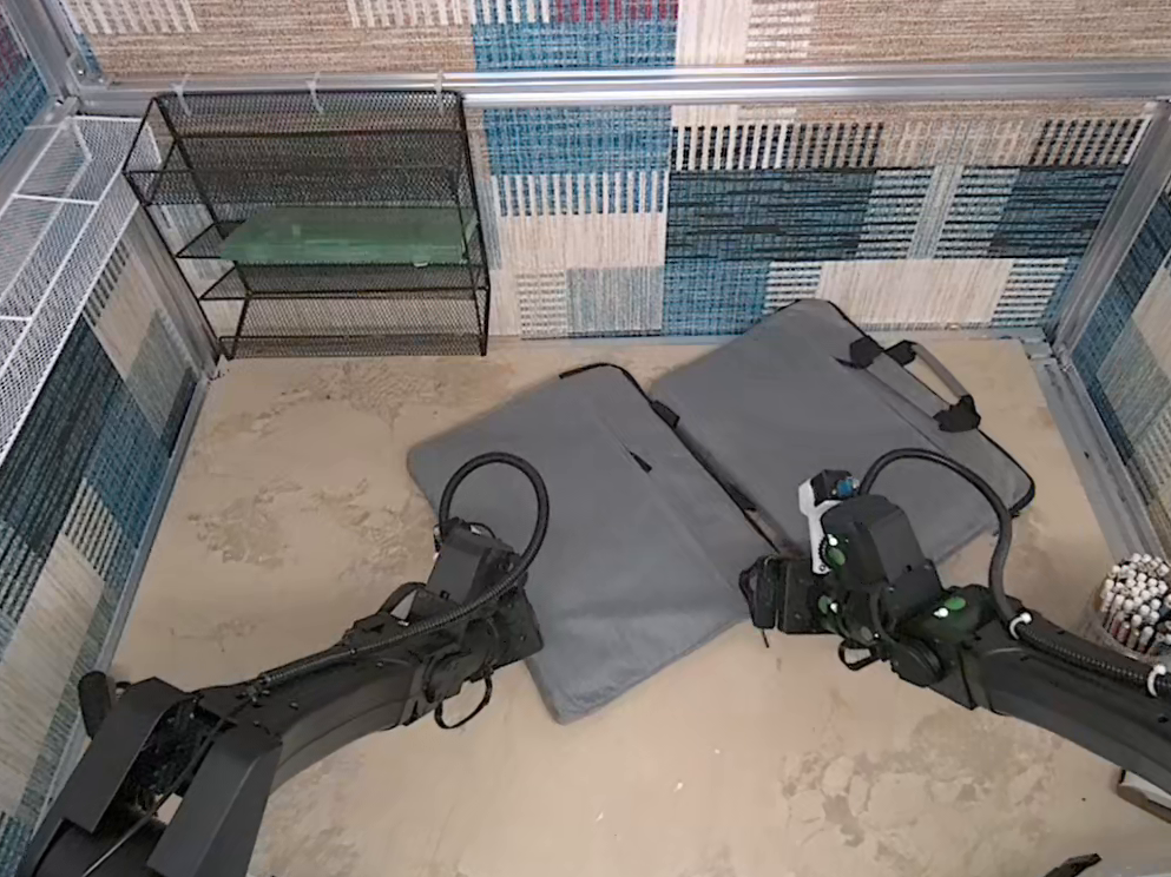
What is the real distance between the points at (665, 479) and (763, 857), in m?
0.406
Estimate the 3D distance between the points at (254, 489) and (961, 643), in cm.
82.7
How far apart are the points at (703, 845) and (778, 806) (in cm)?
8.2
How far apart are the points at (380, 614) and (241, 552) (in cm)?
39.3
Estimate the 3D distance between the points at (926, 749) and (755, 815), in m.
0.185
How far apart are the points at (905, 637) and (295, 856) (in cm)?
58.6
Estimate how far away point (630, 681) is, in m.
0.898
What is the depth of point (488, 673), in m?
0.800
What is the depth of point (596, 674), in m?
0.895
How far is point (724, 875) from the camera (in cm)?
81.2
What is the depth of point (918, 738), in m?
0.890
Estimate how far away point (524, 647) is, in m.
0.834
